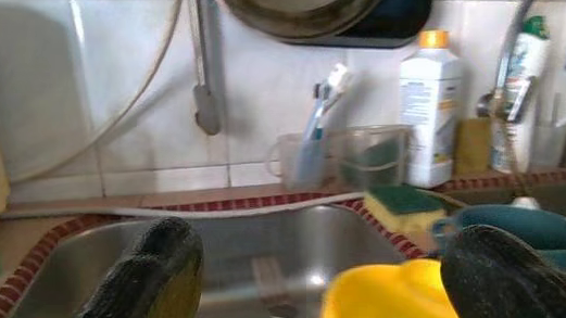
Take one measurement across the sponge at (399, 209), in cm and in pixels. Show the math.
True span ~ 9.4 cm
Edge pixels: (367, 209), (443, 209)
Span in the image = 443 - 367 = 76 px
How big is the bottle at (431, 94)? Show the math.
True span ~ 22.7 cm
Edge pixels: (431, 30), (431, 187)
Span in the image = 187 - 30 = 157 px
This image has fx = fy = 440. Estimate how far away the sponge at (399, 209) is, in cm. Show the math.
Depth = focal length * true span / span in the image = 440 * 9.4 / 76 = 54.4 cm
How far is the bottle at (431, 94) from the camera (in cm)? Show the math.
Depth = focal length * true span / span in the image = 440 * 22.7 / 157 = 63.6 cm
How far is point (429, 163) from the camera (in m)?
0.66
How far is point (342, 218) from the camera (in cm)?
62.9
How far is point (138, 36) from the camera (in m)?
0.60
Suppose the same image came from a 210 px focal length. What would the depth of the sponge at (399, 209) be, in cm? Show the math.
Depth = focal length * true span / span in the image = 210 * 9.4 / 76 = 26.0 cm
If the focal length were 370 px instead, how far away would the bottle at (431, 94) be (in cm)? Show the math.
Depth = focal length * true span / span in the image = 370 * 22.7 / 157 = 53.5 cm
